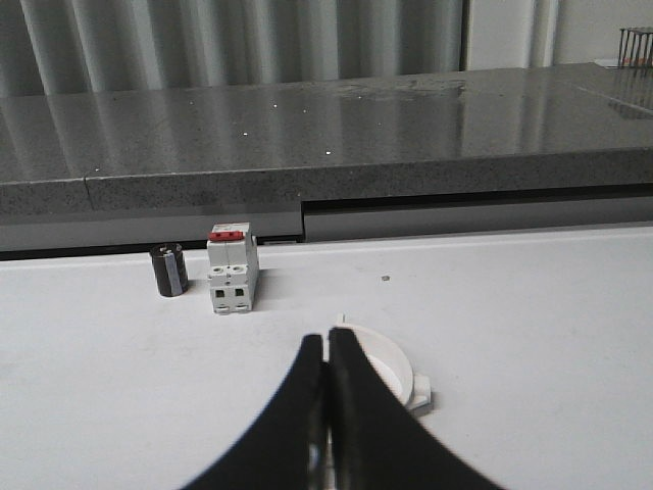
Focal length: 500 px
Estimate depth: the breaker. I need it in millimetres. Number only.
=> 448
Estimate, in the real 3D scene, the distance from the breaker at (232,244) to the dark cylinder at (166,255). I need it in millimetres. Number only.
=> 71
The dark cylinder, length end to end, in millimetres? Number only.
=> 51
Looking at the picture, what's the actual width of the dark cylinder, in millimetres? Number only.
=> 28
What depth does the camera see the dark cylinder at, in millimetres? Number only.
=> 472
